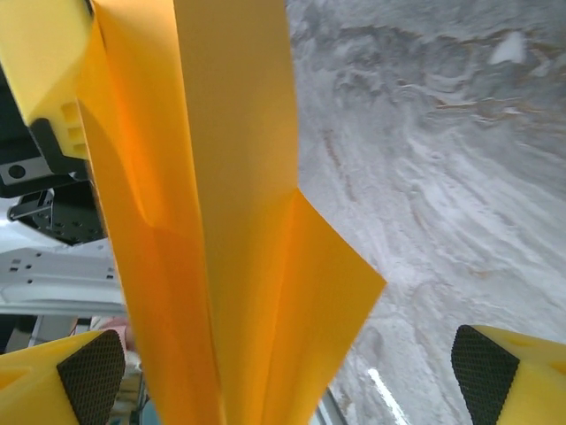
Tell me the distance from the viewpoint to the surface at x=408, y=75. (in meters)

Close to 0.276 m.

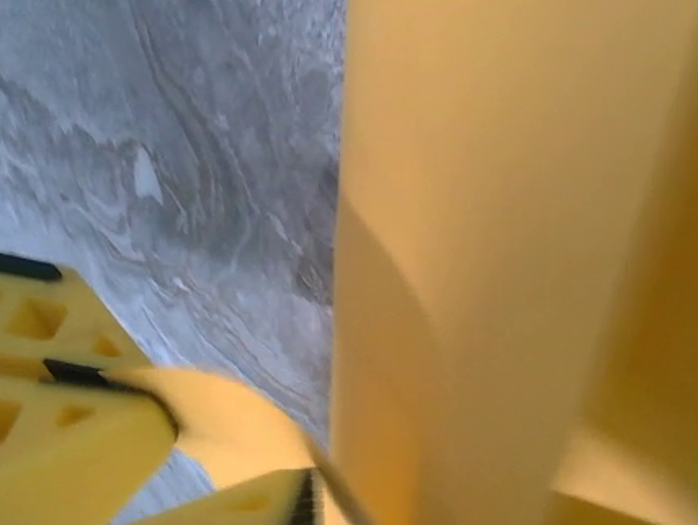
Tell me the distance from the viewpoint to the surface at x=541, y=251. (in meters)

Close to 0.099 m.

